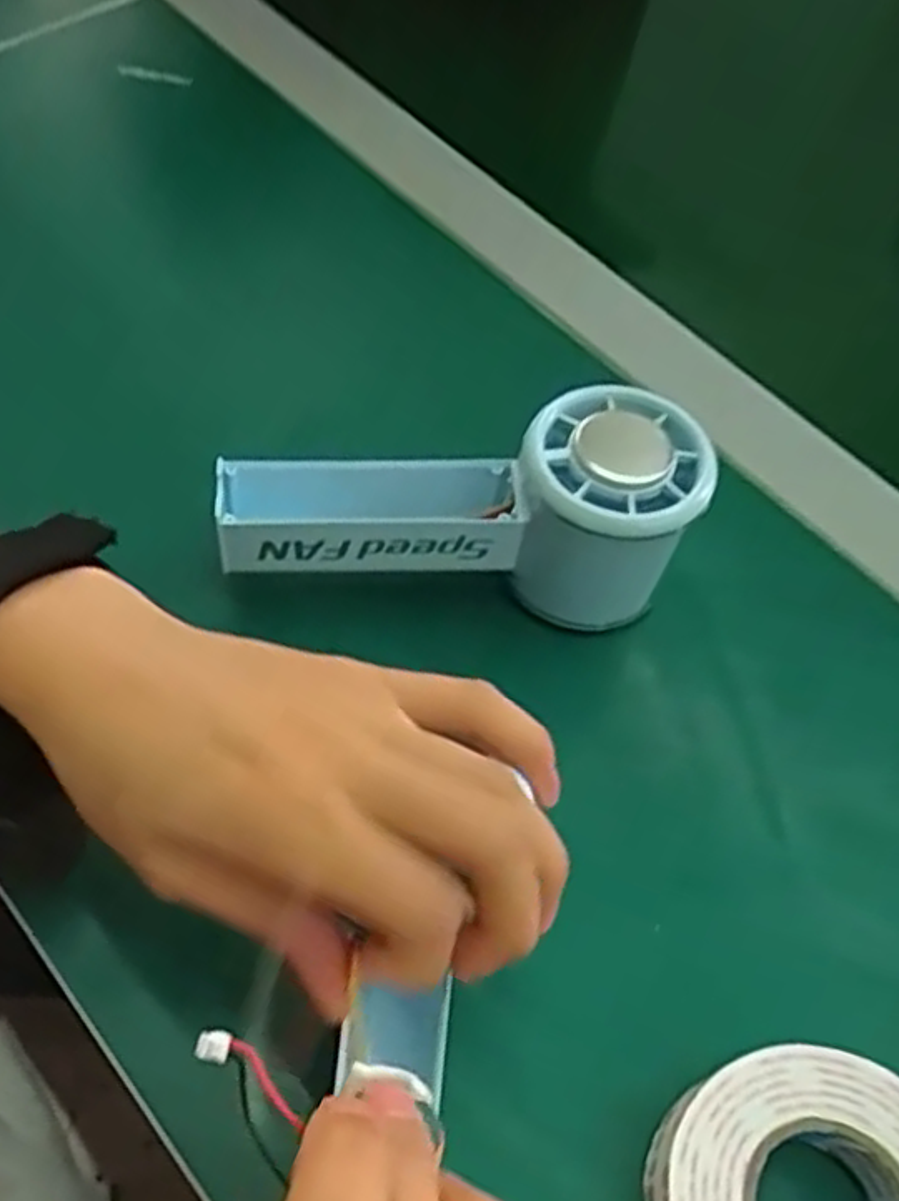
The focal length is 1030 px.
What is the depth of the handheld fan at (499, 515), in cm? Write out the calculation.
Opposite edges: (222, 572), (718, 471)
Physical size ≈ 16.1 cm
Size in pixels = √((718 - 222)² + (572 - 471)²) = 506 px
Distance from the camera = focal length · physical size / size in pixels = 1030 · 16.1 / 506 = 32.8 cm
